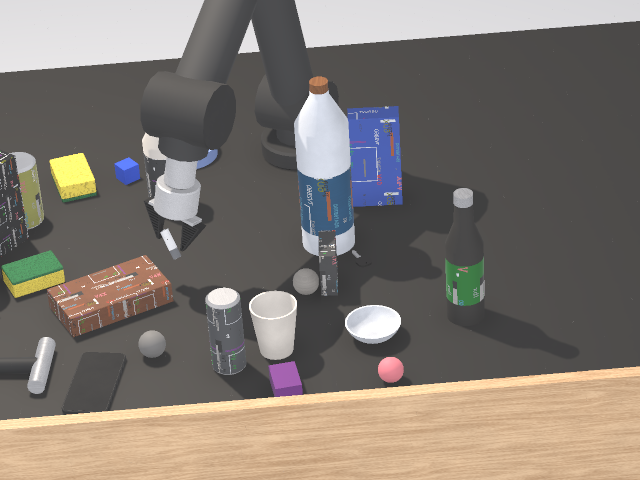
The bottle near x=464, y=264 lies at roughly 11.0 feet from the camera.
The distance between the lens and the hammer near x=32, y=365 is 11.0 feet.
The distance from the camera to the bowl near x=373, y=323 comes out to 11.2 feet.
